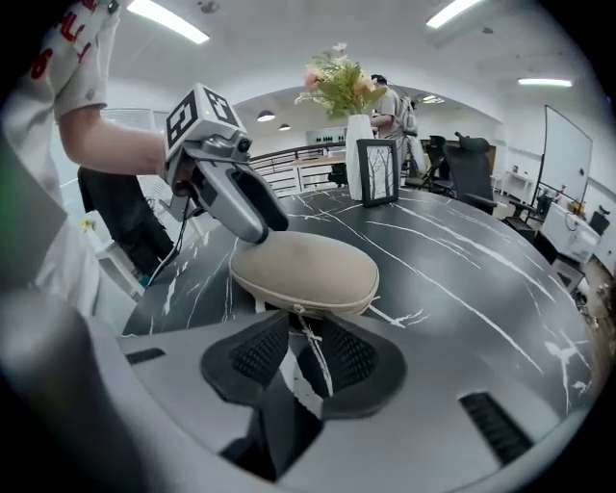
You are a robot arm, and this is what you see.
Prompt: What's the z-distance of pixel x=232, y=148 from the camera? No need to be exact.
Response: 14 centimetres

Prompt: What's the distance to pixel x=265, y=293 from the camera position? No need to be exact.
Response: 13 centimetres

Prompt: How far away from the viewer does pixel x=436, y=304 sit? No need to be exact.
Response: 11 centimetres

